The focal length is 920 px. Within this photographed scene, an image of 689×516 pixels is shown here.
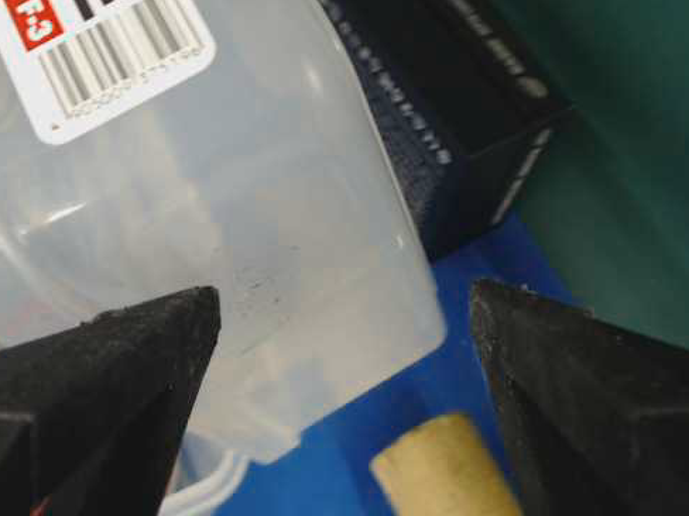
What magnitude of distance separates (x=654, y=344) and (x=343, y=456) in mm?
268

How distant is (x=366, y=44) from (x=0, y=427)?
0.295 metres

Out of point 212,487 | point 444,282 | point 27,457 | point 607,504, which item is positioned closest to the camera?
point 27,457

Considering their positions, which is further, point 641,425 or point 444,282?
point 444,282

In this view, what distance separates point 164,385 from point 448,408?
0.266 m

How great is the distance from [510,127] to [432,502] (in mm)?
141

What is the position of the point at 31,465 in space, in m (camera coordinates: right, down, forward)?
(-0.030, 0.020, 0.087)

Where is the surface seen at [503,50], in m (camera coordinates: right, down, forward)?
(0.062, -0.082, 0.360)

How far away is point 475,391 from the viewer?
0.388 metres

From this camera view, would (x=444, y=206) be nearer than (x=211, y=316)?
No

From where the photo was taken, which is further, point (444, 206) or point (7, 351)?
point (444, 206)

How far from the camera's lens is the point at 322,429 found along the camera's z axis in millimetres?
374

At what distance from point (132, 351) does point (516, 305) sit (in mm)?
54

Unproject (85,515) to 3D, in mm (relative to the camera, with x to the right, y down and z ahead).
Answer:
(-34, 34, 119)

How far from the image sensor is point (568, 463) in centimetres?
12.4

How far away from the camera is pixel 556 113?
1.145ft

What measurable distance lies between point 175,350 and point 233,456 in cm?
16.2

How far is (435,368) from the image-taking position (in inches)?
15.43

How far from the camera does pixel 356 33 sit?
1.191 feet

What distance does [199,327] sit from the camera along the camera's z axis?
14.7cm

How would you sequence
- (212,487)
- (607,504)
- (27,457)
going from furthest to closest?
(212,487)
(607,504)
(27,457)

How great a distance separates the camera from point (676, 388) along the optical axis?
0.313 feet

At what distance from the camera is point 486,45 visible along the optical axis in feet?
1.184
